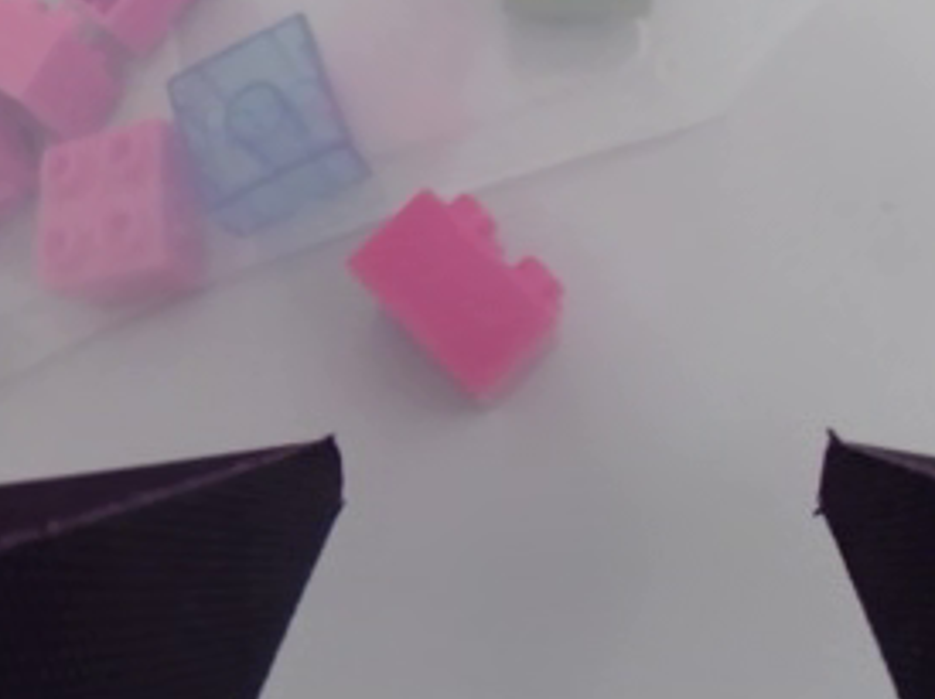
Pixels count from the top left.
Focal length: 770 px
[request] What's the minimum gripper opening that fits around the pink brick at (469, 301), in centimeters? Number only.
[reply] 2.0
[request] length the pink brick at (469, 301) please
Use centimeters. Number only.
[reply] 3.2
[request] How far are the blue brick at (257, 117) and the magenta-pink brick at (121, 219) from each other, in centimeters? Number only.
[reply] 3.4
